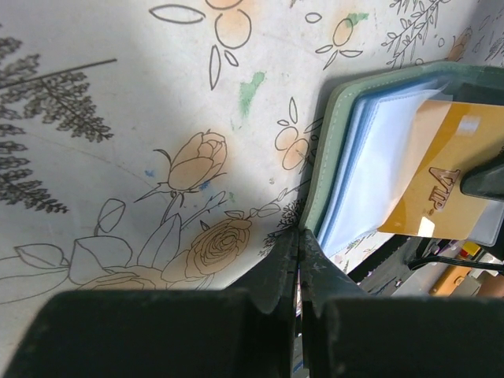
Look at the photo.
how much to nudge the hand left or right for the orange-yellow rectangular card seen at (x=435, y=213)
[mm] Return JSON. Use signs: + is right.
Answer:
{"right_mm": 77}
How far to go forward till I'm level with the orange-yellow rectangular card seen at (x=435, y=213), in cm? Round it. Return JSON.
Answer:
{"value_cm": 3}
